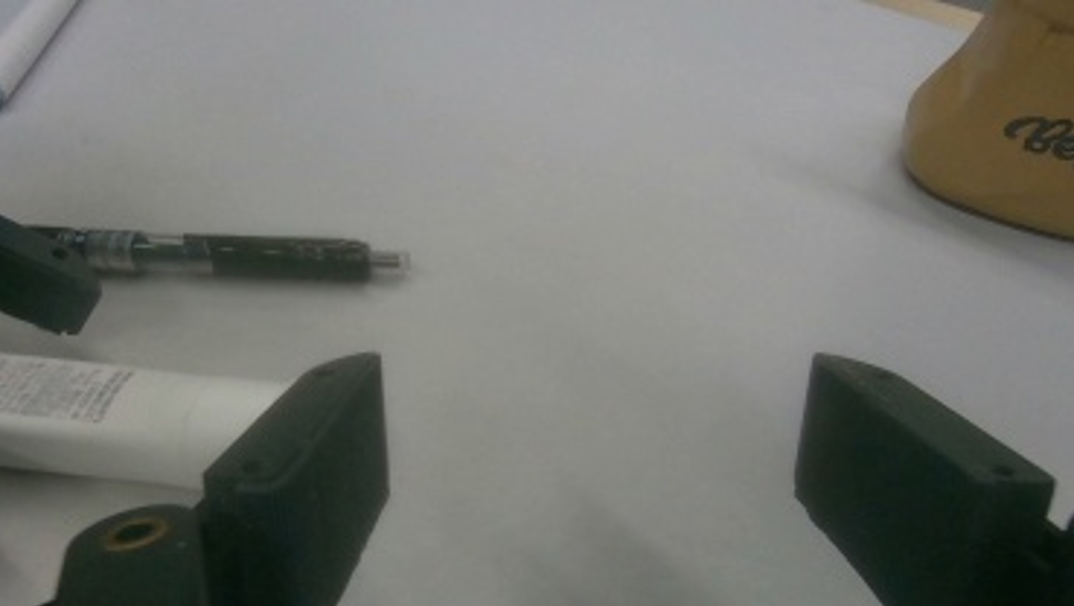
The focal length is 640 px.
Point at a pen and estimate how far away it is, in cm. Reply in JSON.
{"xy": [120, 252], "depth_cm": 17.6}
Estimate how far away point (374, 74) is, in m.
0.263
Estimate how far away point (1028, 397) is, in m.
0.165
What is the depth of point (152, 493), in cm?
13.9
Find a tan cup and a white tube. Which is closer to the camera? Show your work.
Tan cup: at (1028, 138), depth ≈ 18.7 cm
White tube: at (59, 415), depth ≈ 12.5 cm
Compare the depths: 12.5 < 18.7
Answer: white tube
